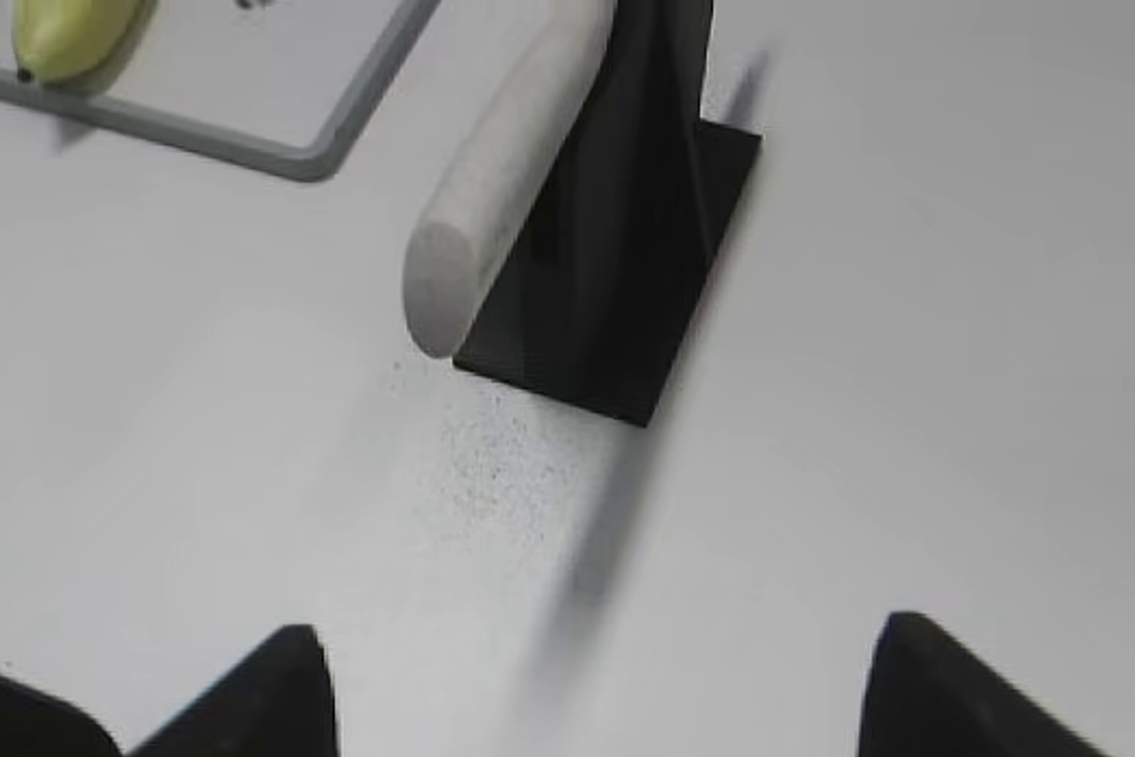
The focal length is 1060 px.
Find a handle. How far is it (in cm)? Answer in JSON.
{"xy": [466, 233], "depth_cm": 24.1}
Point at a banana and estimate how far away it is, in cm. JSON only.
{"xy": [64, 38], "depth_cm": 43.7}
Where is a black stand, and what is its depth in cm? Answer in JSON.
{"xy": [581, 325], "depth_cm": 37.3}
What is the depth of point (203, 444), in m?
0.386
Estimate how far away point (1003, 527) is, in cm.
37.8
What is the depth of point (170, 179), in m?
0.448
